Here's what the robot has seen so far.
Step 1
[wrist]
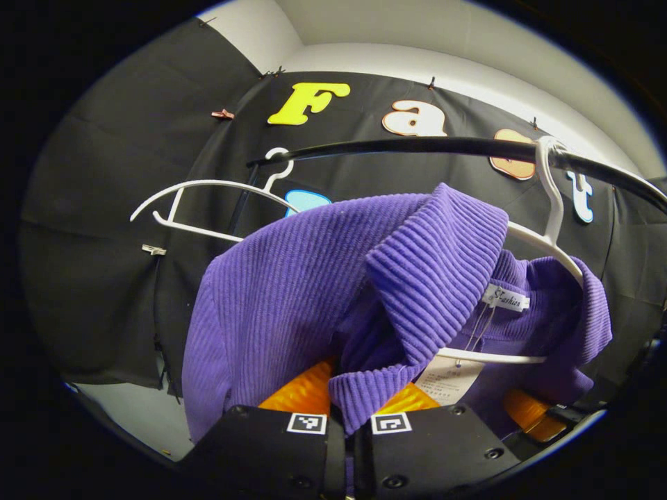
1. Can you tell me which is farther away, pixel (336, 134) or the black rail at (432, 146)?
Pixel (336, 134).
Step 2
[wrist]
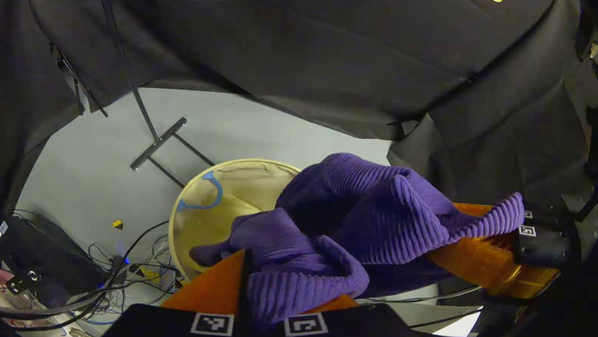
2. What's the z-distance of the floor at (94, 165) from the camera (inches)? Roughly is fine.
30 inches.
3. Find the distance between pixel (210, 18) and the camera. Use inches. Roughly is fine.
23 inches.
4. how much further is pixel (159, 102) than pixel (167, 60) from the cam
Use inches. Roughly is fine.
7 inches.
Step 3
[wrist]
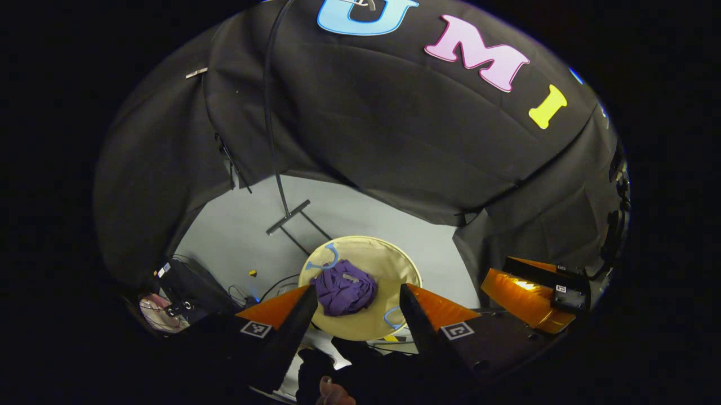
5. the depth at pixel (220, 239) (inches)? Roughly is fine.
32 inches.
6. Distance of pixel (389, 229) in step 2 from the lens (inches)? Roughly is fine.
5 inches.
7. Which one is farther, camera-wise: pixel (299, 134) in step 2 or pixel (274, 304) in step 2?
Pixel (299, 134) in step 2.
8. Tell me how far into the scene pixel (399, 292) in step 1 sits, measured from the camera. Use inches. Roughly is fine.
3 inches.
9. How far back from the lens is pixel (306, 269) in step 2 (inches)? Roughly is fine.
5 inches.
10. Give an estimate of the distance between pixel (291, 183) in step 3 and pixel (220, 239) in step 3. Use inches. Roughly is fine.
25 inches.
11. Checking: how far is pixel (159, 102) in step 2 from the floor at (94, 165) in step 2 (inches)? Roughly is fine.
18 inches.
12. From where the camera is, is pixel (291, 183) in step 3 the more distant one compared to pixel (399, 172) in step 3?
Yep.
